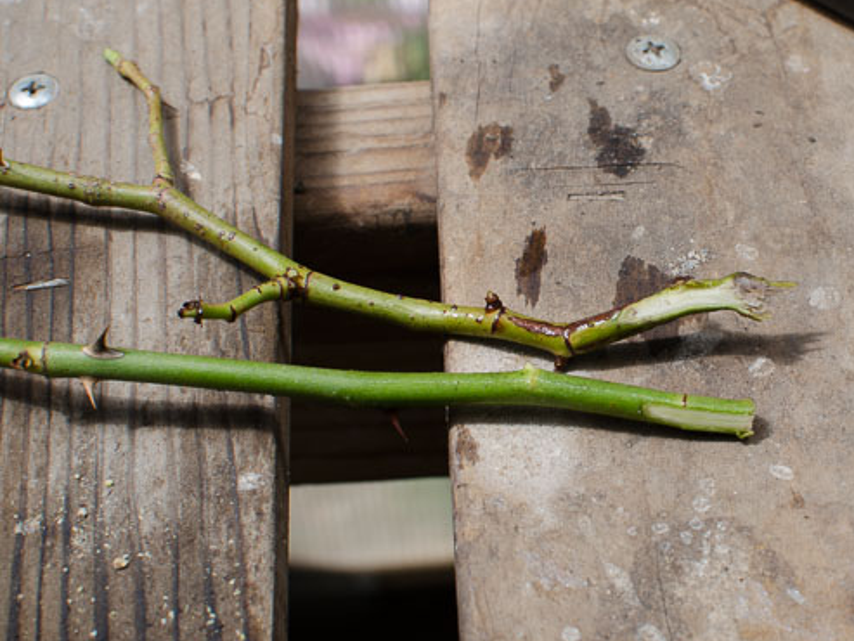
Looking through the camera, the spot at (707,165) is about 29.2 centimetres away.
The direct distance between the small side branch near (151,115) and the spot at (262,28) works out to 3.3 centimetres.
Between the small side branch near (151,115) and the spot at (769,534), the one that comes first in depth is the spot at (769,534).
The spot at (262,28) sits 31.0 centimetres from the camera.
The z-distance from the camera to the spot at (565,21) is 31.6 centimetres.
